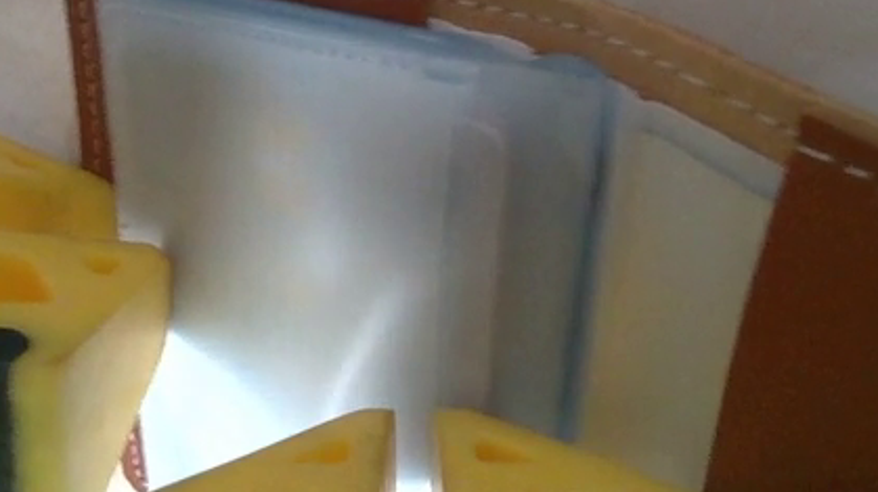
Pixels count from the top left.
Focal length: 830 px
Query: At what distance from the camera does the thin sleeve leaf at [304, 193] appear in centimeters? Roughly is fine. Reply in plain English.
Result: The depth of the thin sleeve leaf at [304, 193] is 10 cm.
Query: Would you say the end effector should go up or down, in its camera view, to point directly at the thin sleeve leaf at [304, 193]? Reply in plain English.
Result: To aim directly at the thin sleeve leaf at [304, 193], the end effector must shift, in its own camera frame, up.
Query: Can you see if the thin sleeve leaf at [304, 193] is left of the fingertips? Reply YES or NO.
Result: YES
